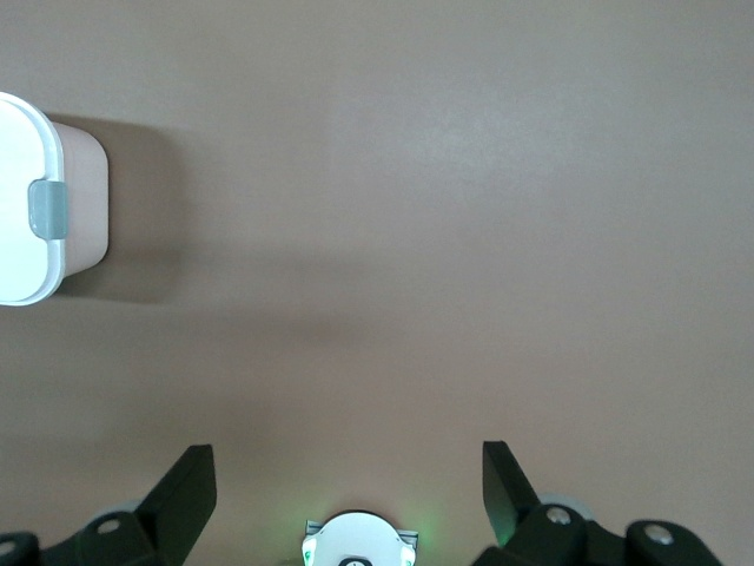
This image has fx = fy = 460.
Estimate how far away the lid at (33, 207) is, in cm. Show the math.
Actual size ≈ 22.3 cm
Opposite edges: (33, 106), (33, 302)
Size in pixels = 302 − 106 = 196 px
Depth = focal length × actual size / size in pixels = 460 × 22.3 / 196 = 52.3 cm
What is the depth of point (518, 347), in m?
0.680
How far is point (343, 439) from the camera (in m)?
0.722
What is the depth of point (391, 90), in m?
0.609
